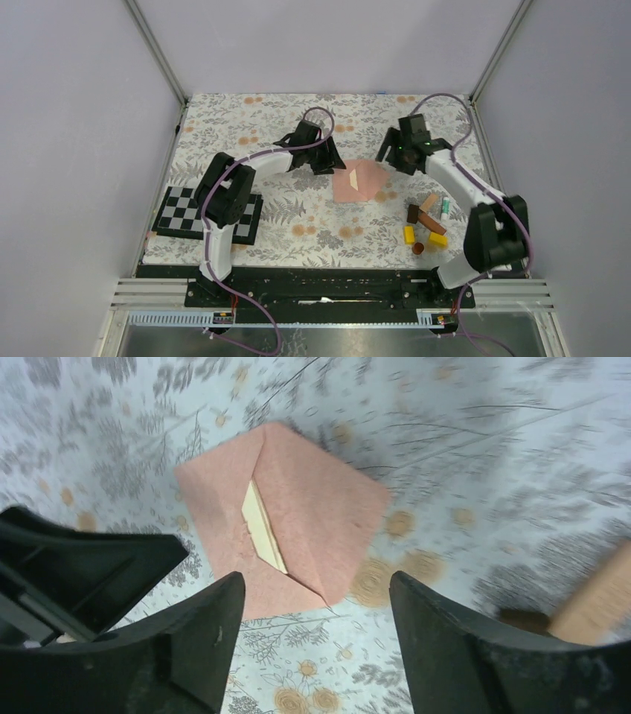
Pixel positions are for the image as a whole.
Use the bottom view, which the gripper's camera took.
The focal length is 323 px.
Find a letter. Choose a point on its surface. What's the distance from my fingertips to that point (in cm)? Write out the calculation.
Where the fingertips would meet: at (316, 578), depth ≈ 14.9 cm
Letter: at (264, 528), depth ≈ 28.6 cm
Ahead = object depth − fingertip depth = 28.6 − 14.9 = 13.7 cm
Right of the fingertips ≈ -4.7 cm
Down from the fingertips ≈ -2.8 cm
Straight-line distance = √(ahead² + right² + down²) = √(13.7² + (-4.7)² + (-2.8)²) = 14.8 cm
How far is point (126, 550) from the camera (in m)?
0.217
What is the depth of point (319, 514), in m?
0.259
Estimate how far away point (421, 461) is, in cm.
23.0
